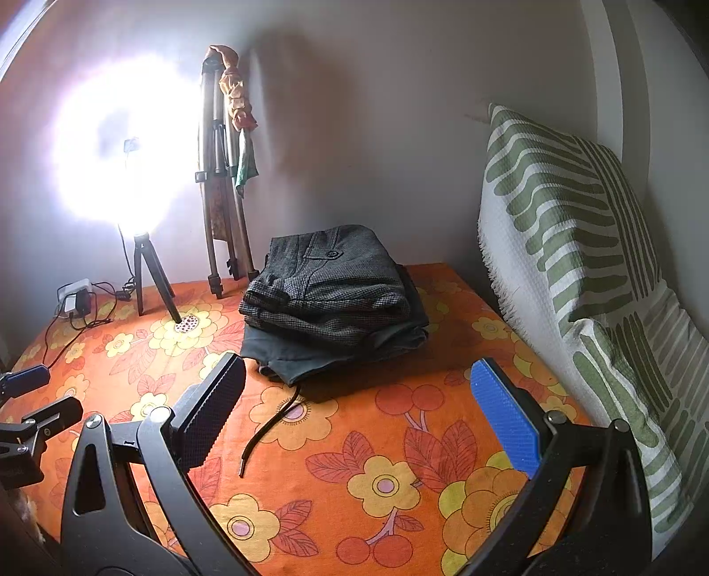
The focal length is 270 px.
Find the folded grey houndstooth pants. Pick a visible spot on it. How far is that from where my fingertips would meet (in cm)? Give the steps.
Where the fingertips would meet: at (357, 357), depth ≈ 12.9 cm
Folded grey houndstooth pants: at (332, 283), depth ≈ 35.1 cm
Forward = object depth - fingertip depth = 35.1 - 12.9 = 22.2 cm
Right of the fingertips ≈ -2.9 cm
Down from the fingertips ≈ -3.4 cm
Straight-line distance = √(forward² + right² + down²) = √(22.2² + (-2.9)² + (-3.4)²) = 22.6 cm
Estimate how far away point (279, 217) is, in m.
0.554
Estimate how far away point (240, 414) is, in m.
0.280
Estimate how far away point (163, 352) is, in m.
0.362
